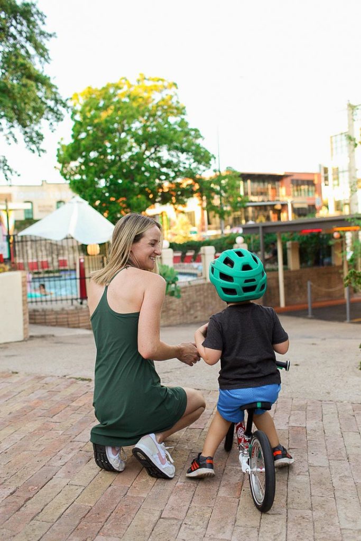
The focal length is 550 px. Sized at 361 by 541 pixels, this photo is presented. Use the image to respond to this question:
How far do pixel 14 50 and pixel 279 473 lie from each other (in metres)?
12.3

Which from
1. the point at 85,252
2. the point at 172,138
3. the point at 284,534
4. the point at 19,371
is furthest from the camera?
the point at 172,138

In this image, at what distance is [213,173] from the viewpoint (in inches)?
1400

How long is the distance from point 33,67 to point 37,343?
709cm

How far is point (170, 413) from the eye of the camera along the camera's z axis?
10.8 ft

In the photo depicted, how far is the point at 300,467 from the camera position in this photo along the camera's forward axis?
133 inches

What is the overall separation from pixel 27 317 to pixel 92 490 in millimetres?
6655

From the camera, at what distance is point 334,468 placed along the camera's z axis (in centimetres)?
336

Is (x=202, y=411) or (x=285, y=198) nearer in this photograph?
(x=202, y=411)

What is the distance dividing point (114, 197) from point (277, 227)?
48.1 ft

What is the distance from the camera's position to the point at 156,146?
3166cm

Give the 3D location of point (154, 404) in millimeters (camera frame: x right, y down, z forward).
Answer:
(-151, 786, 3209)

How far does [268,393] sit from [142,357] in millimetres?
752

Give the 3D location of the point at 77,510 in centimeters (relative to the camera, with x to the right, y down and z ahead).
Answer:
(-54, 126, 289)

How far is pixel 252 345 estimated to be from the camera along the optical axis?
2.97m

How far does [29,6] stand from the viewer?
13.2 meters

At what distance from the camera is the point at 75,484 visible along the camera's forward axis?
10.6ft

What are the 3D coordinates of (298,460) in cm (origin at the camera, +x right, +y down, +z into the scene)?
(75, 121, 349)

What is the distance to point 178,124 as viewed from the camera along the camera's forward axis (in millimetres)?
32219

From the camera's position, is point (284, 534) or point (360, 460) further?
point (360, 460)

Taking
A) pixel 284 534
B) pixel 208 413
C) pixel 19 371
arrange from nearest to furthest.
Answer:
1. pixel 284 534
2. pixel 208 413
3. pixel 19 371

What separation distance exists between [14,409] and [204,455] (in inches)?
84.5

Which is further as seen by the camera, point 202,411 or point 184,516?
point 202,411
